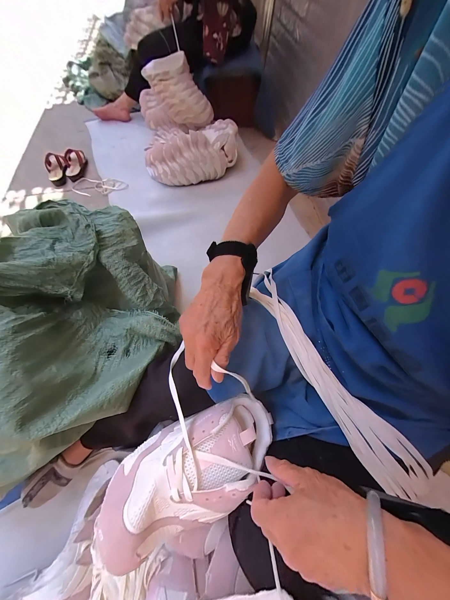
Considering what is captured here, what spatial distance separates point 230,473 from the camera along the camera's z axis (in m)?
0.276

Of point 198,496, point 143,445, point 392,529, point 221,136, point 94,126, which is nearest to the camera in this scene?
point 392,529

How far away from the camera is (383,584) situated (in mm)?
145

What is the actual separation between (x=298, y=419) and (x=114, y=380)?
0.300 meters

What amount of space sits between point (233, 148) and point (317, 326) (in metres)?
1.101

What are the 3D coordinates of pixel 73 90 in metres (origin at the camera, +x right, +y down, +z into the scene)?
(-1.237, -1.714, 1.767)

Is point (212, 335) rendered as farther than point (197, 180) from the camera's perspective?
No

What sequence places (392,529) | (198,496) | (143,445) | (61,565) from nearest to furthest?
(392,529)
(198,496)
(143,445)
(61,565)

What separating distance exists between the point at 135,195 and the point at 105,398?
1.025m

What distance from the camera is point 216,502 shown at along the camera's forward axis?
258 millimetres

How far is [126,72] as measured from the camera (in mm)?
1441

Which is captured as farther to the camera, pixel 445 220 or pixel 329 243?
pixel 329 243

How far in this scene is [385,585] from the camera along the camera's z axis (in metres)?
0.145

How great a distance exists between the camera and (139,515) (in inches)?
9.60

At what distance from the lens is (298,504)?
19.0 centimetres

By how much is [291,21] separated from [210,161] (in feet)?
2.705

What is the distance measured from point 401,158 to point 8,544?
104.4 centimetres

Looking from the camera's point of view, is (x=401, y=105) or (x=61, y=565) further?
(x=61, y=565)

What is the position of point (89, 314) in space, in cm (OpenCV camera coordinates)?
(-29.2, 3.2, 46.3)

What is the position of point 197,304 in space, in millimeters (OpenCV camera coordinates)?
(-33, 6, 263)

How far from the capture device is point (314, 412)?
0.319 m

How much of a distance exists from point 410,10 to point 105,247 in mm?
517

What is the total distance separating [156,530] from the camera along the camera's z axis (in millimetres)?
261
